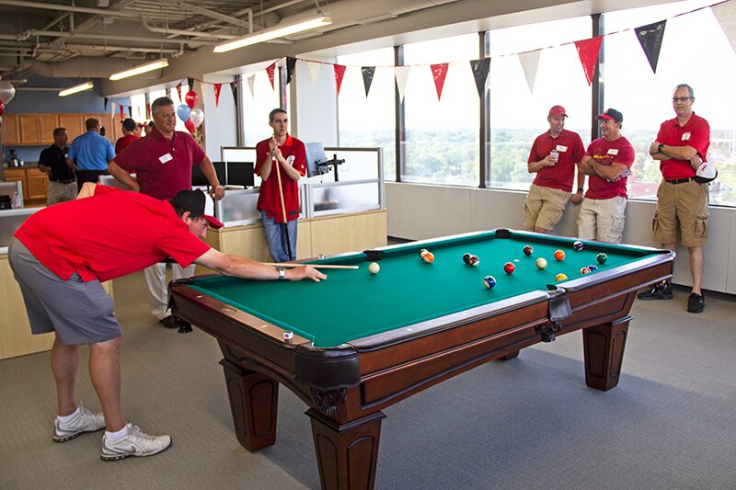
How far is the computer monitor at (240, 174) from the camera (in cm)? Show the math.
Edge pixels: (226, 174), (254, 174)
Actual size ≈ 27.2 cm
Size in the image = 254 − 226 = 28 px
Focal length ≈ 660 px
Distance from the camera = focal length × actual size ÷ size in the image = 660 × 27.2 ÷ 28 = 641.1 cm
